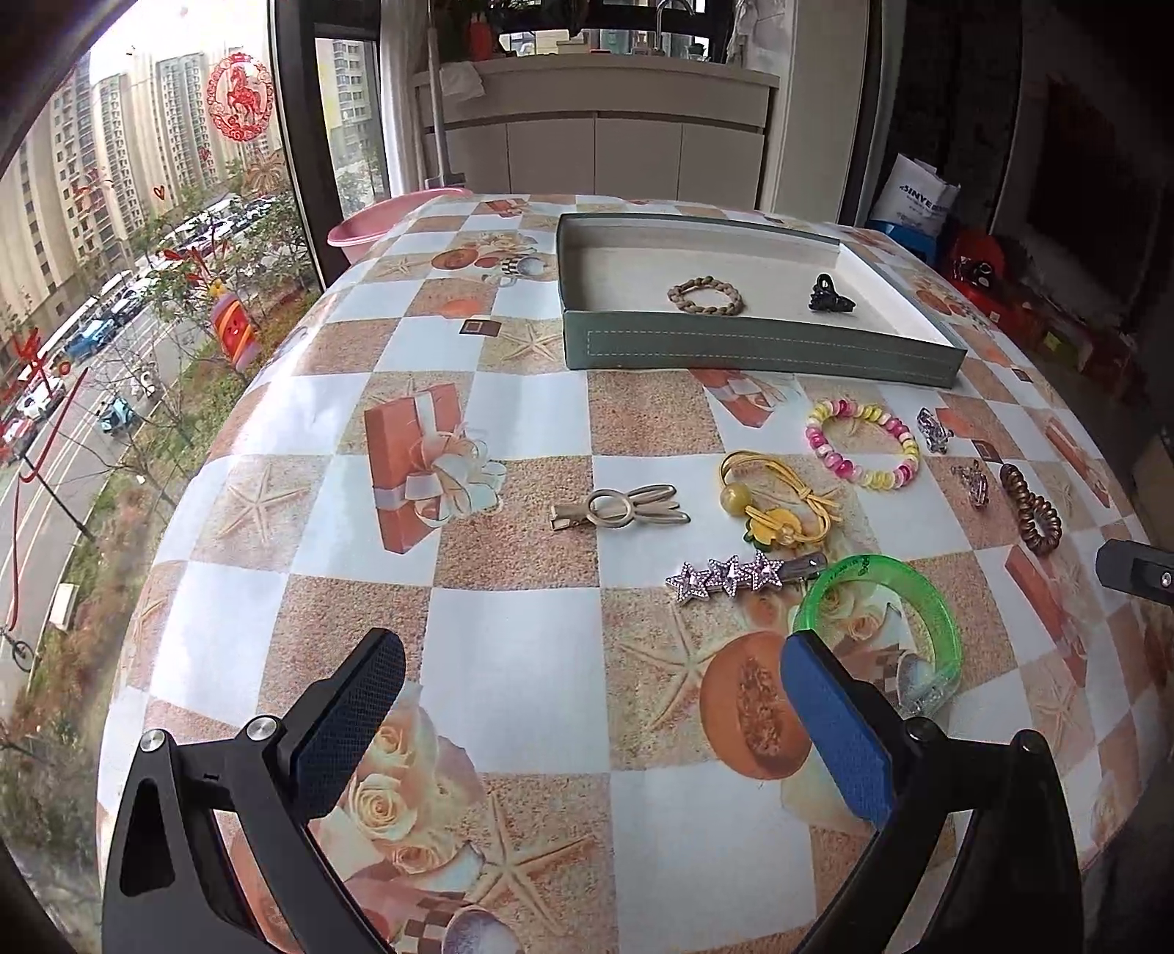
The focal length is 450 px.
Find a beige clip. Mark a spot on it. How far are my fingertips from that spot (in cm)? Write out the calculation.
Where the fingertips would meet: pixel (591, 620), depth ~ 13.1 cm
Beige clip: pixel (646, 505), depth ~ 18.6 cm
Ahead = object depth - fingertip depth = 18.6 - 13.1 = 5.5 cm
Right of the fingertips ~ 2.2 cm
Down from the fingertips ~ -3.3 cm
Straight-line distance = sqrt(ahead**2 + right**2 + down**2) = sqrt(5.5**2 + 2.2**2 + (-3.3)**2) = 6.8 cm
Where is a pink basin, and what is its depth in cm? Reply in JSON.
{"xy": [368, 227], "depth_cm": 99.1}
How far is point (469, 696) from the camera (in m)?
0.136
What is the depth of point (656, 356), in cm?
24.0
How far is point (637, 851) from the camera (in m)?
0.106
